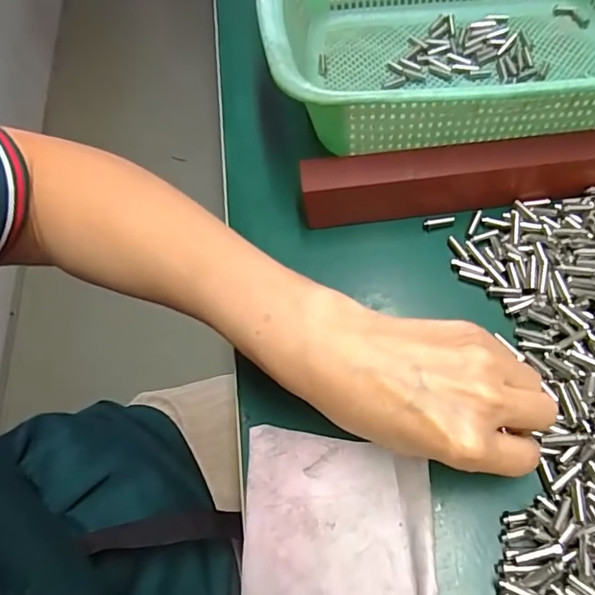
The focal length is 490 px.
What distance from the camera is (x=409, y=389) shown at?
19.7 centimetres

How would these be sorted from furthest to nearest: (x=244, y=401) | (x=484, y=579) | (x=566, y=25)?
(x=566, y=25) > (x=244, y=401) > (x=484, y=579)

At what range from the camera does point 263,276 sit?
244 mm

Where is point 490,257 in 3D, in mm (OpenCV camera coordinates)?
(125, -25, 295)

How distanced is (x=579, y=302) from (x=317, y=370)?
0.535 feet

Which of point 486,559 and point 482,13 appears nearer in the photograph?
point 486,559

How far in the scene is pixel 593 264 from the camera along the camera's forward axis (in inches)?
10.43

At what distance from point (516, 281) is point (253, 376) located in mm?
167

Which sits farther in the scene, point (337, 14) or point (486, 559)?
point (337, 14)

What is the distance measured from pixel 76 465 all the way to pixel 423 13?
458mm

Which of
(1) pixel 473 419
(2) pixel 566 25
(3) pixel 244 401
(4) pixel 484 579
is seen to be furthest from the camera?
(2) pixel 566 25

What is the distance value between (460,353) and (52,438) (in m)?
0.331

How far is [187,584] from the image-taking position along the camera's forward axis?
0.356 meters

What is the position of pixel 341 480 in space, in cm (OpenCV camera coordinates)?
(2.5, 9.3, 24.6)

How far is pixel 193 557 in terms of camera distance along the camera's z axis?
369 millimetres

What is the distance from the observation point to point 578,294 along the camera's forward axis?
0.263 meters

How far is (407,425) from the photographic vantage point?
0.197 metres

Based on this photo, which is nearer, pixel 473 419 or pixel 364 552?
pixel 473 419

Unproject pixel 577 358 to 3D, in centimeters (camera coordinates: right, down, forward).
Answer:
(15.4, 3.4, 24.5)

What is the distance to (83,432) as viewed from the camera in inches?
16.33

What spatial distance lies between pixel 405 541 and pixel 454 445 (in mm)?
71

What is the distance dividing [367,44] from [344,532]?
0.373 m

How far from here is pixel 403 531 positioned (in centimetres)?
22.9
